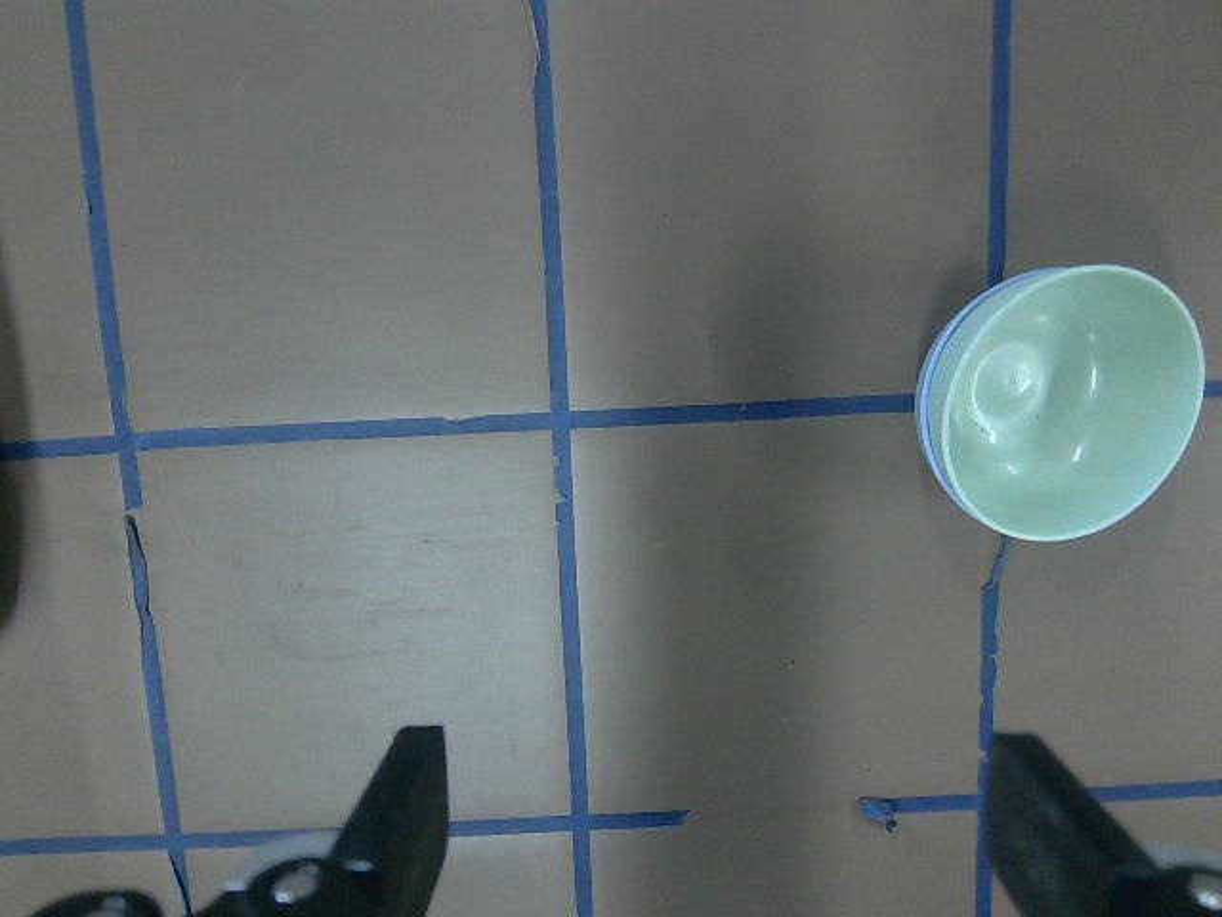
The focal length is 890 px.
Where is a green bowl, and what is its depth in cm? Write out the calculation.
Pixel: (1062, 386)
Endpoints: (973, 305), (1156, 488)
Size in pixels = √((1156 - 973)² + (488 - 305)²) = 259 px
Actual size ≈ 13.2 cm
Depth = focal length × actual size / size in pixels = 890 × 13.2 / 259 = 45.4 cm
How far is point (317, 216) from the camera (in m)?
0.476
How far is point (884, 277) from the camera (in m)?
0.484
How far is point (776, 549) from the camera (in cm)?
50.6
